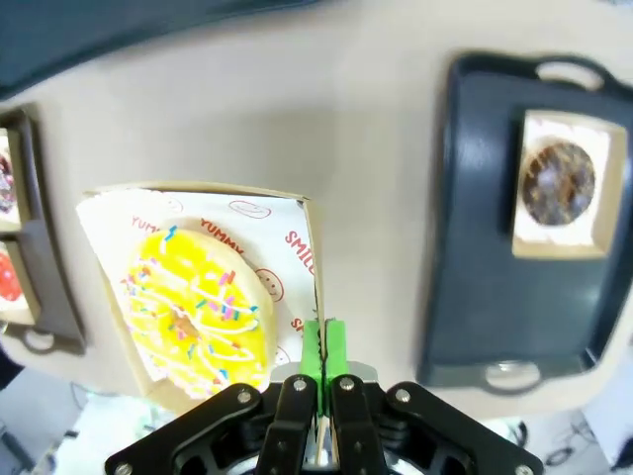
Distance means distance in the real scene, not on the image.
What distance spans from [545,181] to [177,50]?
0.389 m

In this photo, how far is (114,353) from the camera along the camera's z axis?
0.486 meters

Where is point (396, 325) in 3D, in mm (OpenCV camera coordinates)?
(93, 94, 412)

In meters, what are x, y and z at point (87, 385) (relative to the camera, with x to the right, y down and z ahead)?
(-0.426, 0.257, 0.531)

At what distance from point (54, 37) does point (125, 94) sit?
0.147 metres

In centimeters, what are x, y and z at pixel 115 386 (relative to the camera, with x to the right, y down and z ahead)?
(-35.1, 24.2, 51.8)

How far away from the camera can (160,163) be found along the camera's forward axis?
14.27 inches

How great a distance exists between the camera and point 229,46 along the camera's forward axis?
0.310m

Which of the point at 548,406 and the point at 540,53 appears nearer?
the point at 540,53

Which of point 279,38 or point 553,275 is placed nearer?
point 279,38

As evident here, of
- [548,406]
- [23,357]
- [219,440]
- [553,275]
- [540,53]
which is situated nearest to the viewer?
[219,440]

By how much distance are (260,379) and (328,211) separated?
23.0 cm

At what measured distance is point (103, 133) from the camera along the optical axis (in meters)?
0.353

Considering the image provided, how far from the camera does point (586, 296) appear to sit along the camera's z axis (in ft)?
1.219

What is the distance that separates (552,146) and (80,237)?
0.561 meters

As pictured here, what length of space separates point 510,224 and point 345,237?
7.10 inches

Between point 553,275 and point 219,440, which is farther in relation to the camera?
point 553,275

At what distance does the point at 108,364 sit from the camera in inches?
19.62

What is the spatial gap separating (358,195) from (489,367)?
29.0 cm

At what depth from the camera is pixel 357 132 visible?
13.13 inches

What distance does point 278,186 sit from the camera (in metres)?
0.361

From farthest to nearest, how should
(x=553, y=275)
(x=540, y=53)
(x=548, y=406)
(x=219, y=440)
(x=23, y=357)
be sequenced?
1. (x=23, y=357)
2. (x=548, y=406)
3. (x=553, y=275)
4. (x=540, y=53)
5. (x=219, y=440)

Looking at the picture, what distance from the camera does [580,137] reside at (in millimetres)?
288
